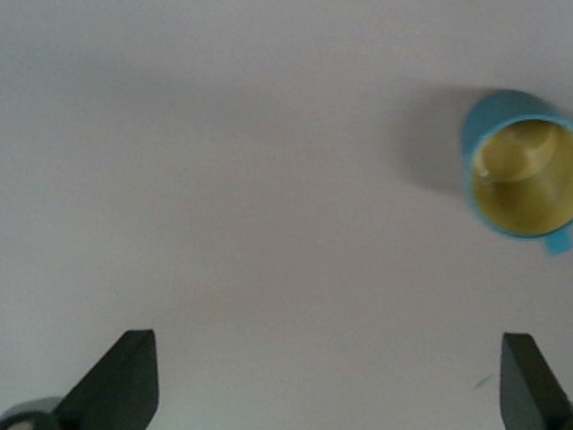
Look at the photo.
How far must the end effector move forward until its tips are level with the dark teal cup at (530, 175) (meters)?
Roughly 0.292 m.

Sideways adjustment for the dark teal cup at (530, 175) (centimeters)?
Right by 13.8 cm.

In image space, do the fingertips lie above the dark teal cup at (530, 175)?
No.

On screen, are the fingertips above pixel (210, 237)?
No.

